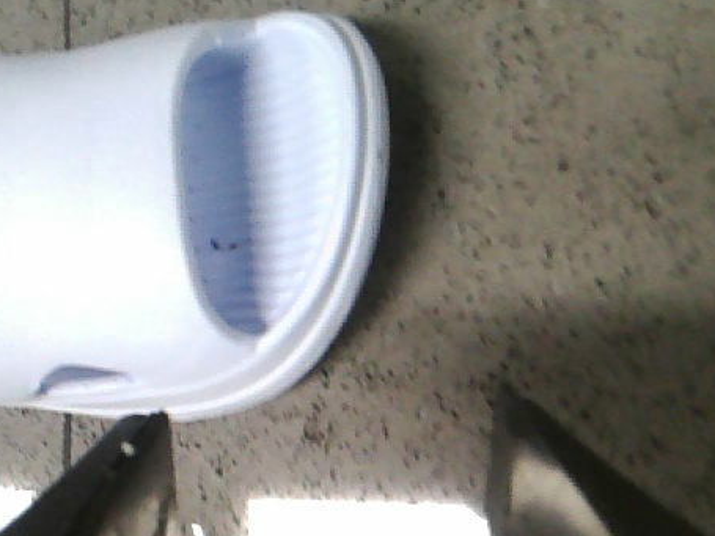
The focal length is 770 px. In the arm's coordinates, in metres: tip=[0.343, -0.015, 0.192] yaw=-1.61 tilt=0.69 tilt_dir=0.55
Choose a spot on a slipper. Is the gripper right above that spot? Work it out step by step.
Slipper: at (126, 225)
Going straight down, the gripper lands at: (471, 443)
Gap right in the picture ≈ -0.068 m
Gap up in the picture ≈ 0.053 m
Picture right, in the arm's axes = (cos(yaw), sin(yaw)) = (cos(-1.61), sin(-1.61)) = (-0.039, -0.999)
Picture up, in the arm's axes = (-sin(yaw), cos(yaw)) = (0.999, -0.039)
Move = gap right · picture right + gap up · picture up = -0.068 · (-0.039, -0.999) + 0.053 · (0.999, -0.039) = (0.056, 0.066) m
Goal = tip + move = (0.343, -0.015) + (0.056, 0.066) = (0.399, 0.051) m
Length of the move = √(0.056² + 0.066²) = 0.087 m
Lined up (within 0.02 m)? 0.087 ≥ 0.02, so no
